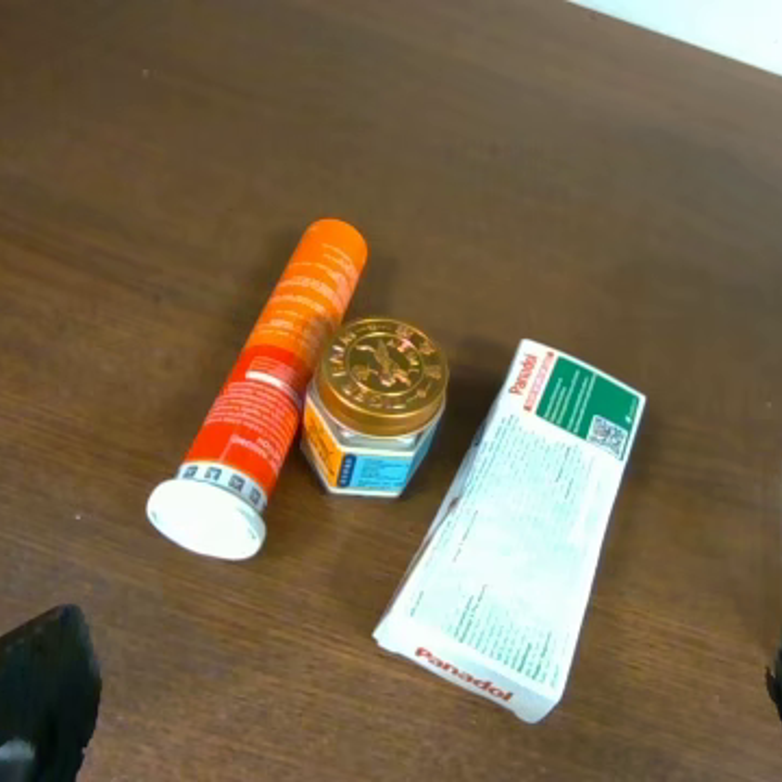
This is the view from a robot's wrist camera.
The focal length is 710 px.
Q1. Which horizontal direction does the orange bottle located at (207, 502) take toward the gold-capped jar located at (376, 400) in this image, right or left?
A1. right

Q2. Does the gold-capped jar located at (376, 400) measure narrower than 6 centimeters?
A2. Yes.

